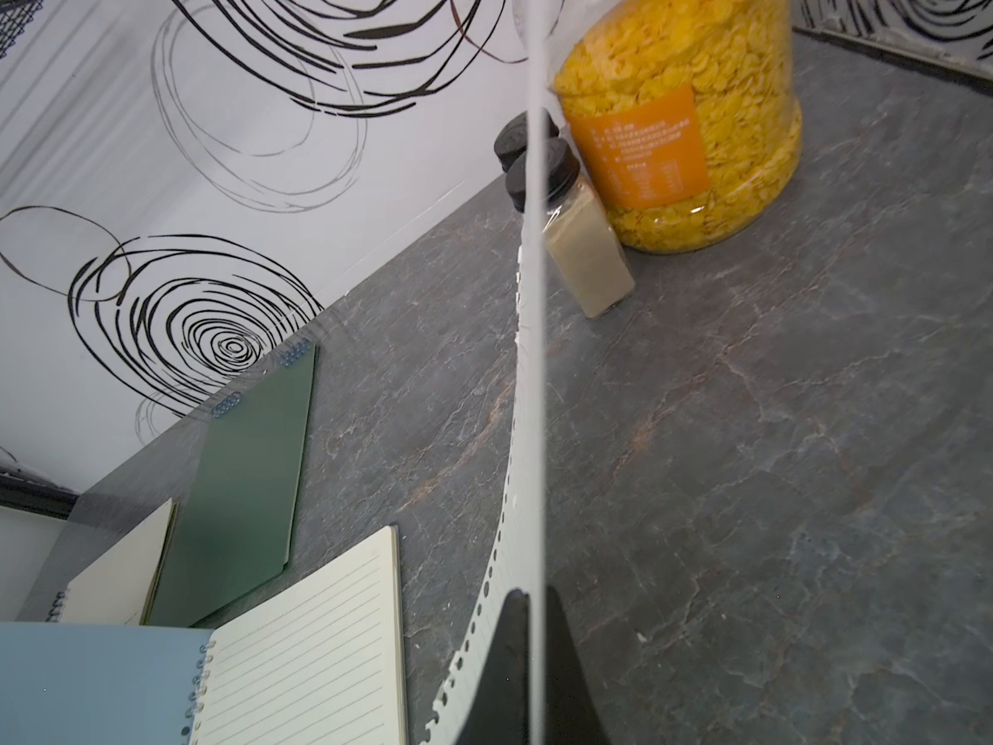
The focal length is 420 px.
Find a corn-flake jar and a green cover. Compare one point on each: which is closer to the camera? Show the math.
Corn-flake jar: pixel (674, 81), depth: about 20.2 cm
Green cover: pixel (231, 539), depth: about 39.3 cm
Depths: 20.2 < 39.3
Answer: corn-flake jar
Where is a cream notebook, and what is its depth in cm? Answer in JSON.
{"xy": [111, 591], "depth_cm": 45.2}
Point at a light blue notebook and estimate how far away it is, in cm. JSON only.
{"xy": [44, 684], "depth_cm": 25.7}
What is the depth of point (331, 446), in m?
0.390
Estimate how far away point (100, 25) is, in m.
0.375
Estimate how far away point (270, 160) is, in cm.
47.0
